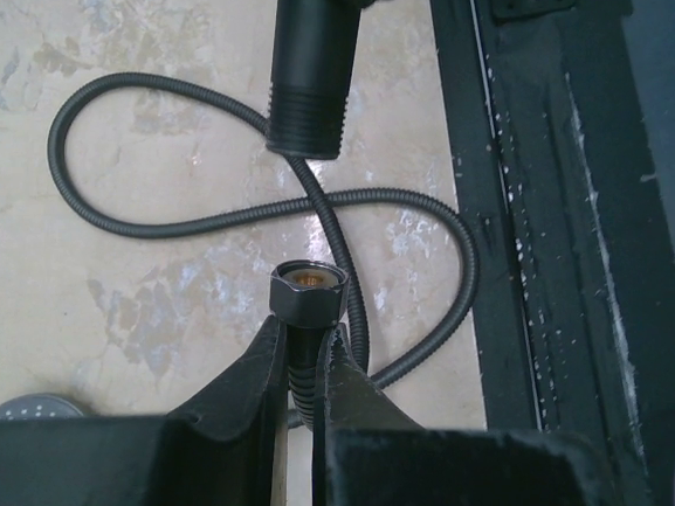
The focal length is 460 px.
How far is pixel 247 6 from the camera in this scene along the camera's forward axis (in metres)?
0.451

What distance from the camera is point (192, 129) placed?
43.1 centimetres

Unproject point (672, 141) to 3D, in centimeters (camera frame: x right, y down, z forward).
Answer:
(26.2, -8.7, 35.7)

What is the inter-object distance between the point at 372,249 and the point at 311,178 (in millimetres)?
80

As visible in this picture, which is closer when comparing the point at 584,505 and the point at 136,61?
the point at 584,505

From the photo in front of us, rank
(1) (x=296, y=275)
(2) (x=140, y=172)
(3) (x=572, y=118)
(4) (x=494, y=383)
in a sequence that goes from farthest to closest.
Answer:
1. (2) (x=140, y=172)
2. (3) (x=572, y=118)
3. (4) (x=494, y=383)
4. (1) (x=296, y=275)

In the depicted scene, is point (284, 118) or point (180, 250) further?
point (180, 250)

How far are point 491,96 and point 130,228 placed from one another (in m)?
0.340

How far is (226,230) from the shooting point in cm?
40.5

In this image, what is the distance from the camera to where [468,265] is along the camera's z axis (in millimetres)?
359

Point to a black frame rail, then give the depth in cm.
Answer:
[546, 205], 36.5 cm

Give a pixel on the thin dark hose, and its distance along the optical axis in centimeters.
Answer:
[186,227], 40.0 centimeters

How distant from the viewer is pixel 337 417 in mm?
74

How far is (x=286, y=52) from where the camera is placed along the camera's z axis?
0.103 m

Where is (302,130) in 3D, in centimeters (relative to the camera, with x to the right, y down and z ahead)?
(-0.8, -2.9, 10.9)

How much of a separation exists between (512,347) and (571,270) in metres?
0.075

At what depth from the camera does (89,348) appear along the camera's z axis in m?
0.401

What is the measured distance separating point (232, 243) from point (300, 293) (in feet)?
0.942

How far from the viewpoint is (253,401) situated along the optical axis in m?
0.083
